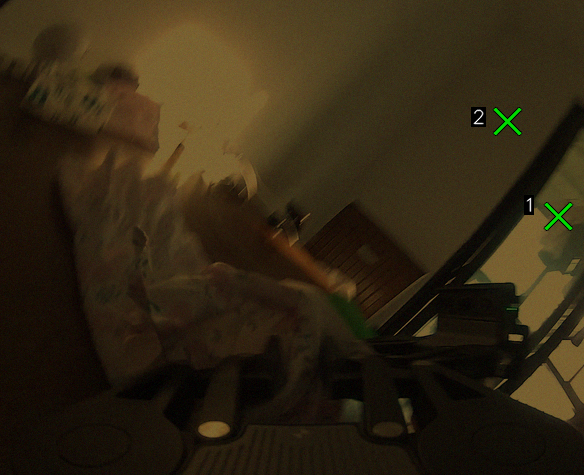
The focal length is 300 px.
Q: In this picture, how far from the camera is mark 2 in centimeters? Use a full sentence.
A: The distance between the lens and mark 2 is 118.3 centimetres.
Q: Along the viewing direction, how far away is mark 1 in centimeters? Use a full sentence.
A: From the viewpoint of this photo, mark 1 is 131.5 centimetres away.
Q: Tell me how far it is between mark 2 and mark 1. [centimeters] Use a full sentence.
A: Measured point to point, mark 2 and mark 1 are 71.2 centimetres apart.
